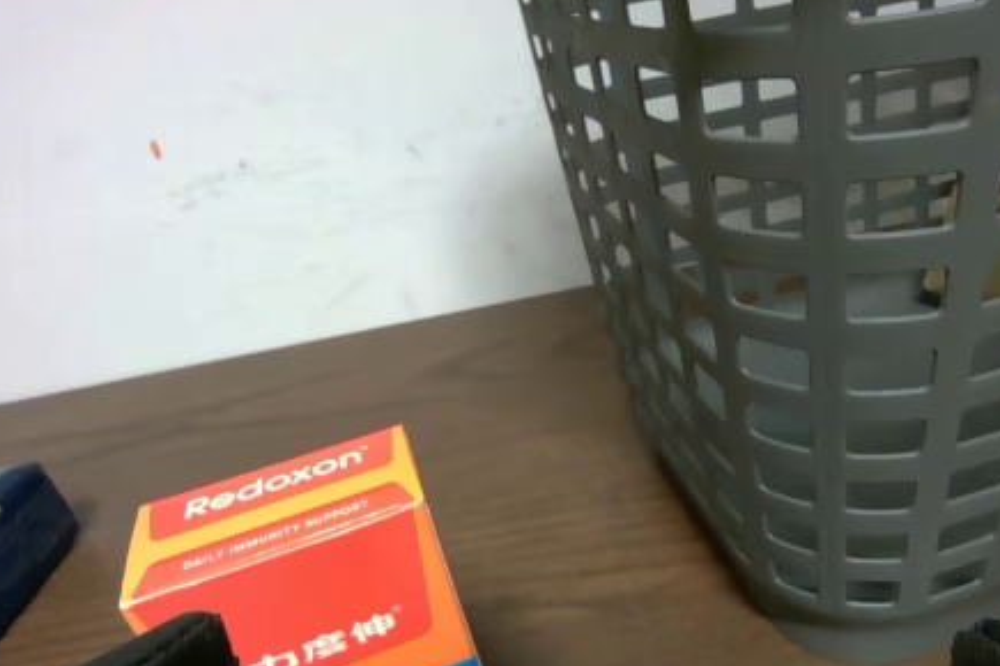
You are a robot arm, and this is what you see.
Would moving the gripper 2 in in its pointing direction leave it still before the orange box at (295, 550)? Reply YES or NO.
YES.

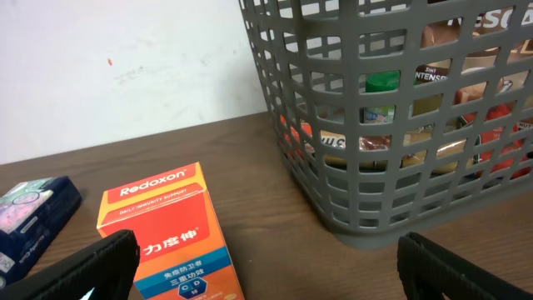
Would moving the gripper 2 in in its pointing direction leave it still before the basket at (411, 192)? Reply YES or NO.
YES.

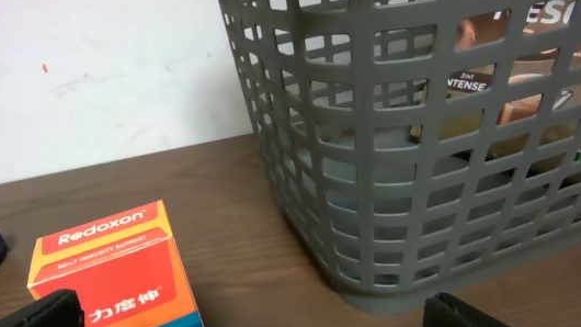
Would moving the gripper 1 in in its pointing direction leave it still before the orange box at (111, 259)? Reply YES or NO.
YES.

